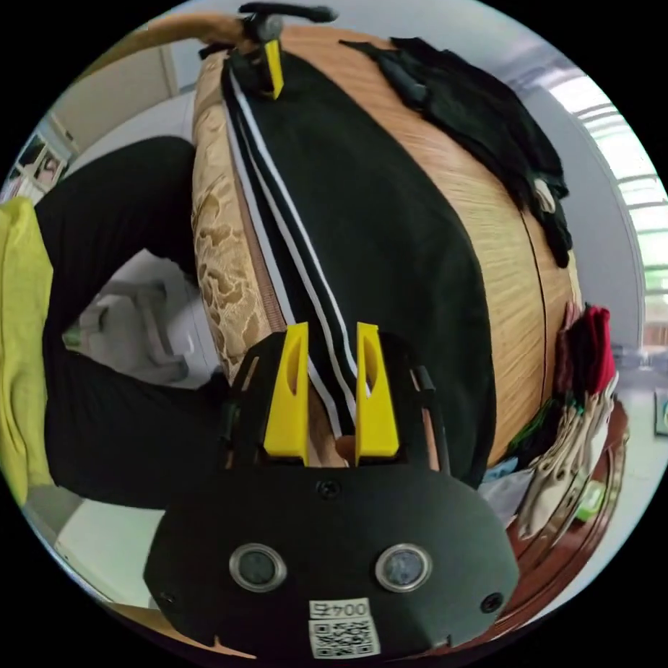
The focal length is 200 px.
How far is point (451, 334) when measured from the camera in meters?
0.273

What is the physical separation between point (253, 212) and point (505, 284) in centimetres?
54.2

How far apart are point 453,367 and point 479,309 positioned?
0.110 m

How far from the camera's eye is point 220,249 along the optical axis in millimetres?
225

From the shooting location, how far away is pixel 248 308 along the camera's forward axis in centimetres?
23.2

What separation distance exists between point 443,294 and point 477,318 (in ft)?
0.284

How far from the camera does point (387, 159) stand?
0.836 ft

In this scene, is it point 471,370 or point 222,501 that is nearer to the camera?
point 222,501

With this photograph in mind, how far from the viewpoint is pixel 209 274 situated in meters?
0.235

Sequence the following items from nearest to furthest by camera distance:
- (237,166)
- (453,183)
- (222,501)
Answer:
(222,501) → (237,166) → (453,183)

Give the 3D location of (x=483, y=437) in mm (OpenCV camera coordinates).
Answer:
(298, 206, 301)

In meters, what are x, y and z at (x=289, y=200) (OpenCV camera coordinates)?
(-0.056, -0.169, 0.219)

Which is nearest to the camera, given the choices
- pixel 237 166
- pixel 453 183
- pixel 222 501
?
pixel 222 501

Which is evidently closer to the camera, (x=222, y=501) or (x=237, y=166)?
(x=222, y=501)

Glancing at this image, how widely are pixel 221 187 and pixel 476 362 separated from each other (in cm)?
48.8

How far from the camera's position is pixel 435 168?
0.324m

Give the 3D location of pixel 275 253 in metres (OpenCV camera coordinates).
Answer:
(-0.070, -0.097, 0.224)

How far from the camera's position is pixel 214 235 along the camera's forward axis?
224mm

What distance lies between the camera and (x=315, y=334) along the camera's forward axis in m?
0.231

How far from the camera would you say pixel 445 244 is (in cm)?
26.5

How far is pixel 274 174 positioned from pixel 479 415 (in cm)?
51.2

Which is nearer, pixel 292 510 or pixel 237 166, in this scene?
pixel 292 510

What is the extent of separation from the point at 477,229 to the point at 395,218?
0.268 metres
